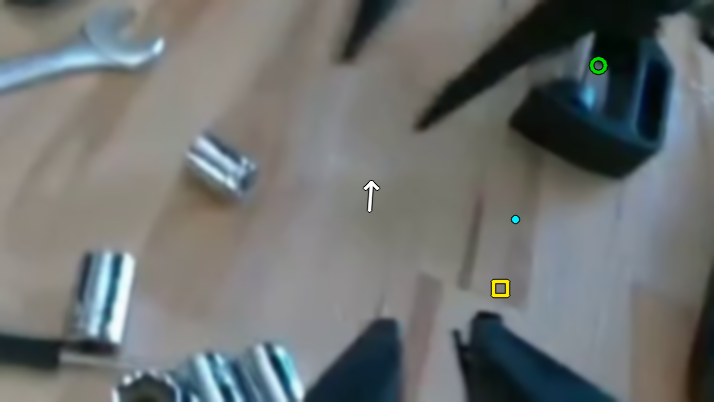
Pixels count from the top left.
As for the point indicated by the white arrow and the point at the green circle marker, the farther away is the point at the green circle marker.
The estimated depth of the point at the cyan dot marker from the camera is 0.270 m.
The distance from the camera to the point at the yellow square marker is 0.249 m.
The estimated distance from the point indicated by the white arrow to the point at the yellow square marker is 0.063 m.
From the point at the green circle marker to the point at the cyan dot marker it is 0.094 m.
